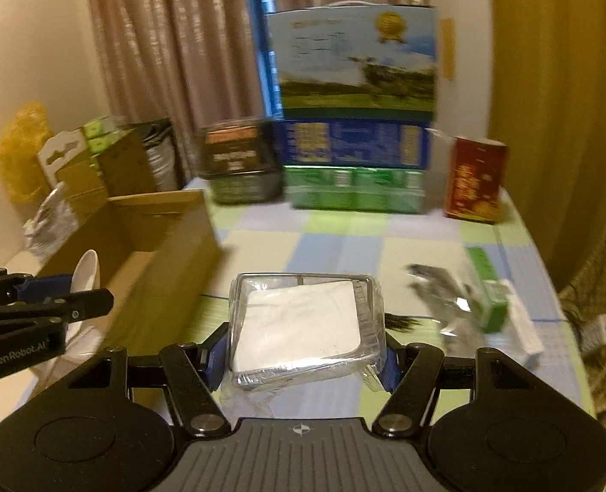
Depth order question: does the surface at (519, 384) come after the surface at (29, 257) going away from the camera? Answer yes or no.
no
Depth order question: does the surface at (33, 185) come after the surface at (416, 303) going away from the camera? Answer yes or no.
yes
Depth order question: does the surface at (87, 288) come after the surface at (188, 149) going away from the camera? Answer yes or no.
no
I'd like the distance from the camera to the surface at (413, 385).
around 71mm
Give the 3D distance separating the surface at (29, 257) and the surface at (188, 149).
around 1056mm
